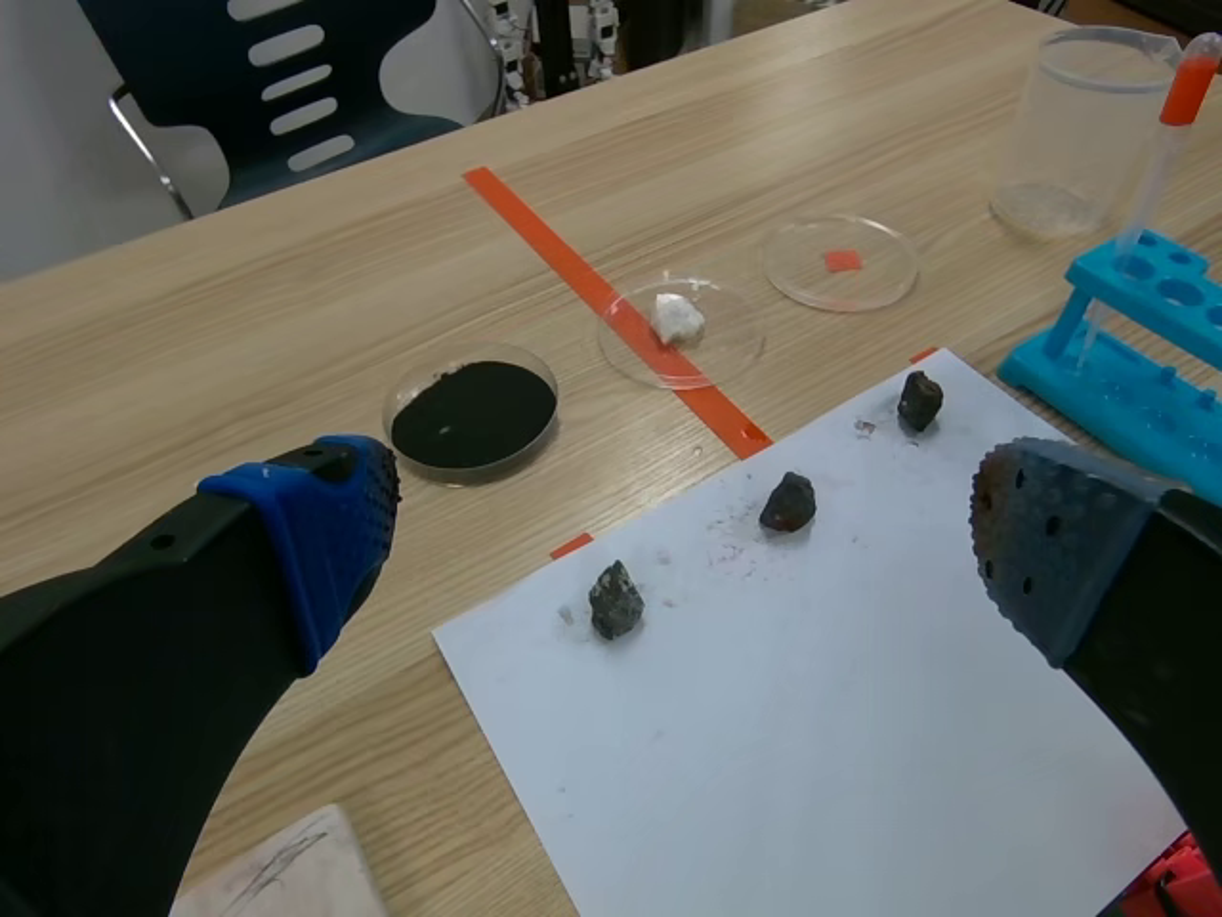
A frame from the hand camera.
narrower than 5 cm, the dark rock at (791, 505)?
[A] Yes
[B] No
A
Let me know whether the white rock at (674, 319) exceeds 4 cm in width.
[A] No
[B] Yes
A
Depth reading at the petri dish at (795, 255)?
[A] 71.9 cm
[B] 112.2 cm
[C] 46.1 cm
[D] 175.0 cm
C
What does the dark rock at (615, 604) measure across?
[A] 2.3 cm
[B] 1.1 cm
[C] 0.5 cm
A
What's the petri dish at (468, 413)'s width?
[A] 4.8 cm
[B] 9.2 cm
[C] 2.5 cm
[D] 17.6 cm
B
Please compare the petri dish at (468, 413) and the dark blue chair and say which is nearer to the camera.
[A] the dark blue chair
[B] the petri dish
B
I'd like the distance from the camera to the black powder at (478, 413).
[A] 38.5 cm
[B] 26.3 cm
A
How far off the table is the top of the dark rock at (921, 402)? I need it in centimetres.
2.1 cm
